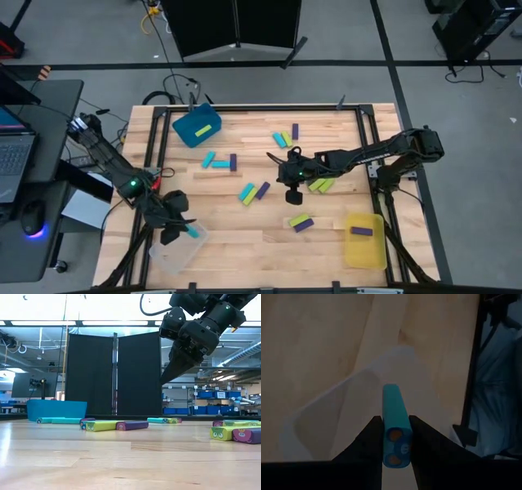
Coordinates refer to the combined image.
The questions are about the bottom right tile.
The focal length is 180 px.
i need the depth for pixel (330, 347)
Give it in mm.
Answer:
180
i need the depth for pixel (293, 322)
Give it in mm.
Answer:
162
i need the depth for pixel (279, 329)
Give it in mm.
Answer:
155
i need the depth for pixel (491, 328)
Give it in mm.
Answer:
320
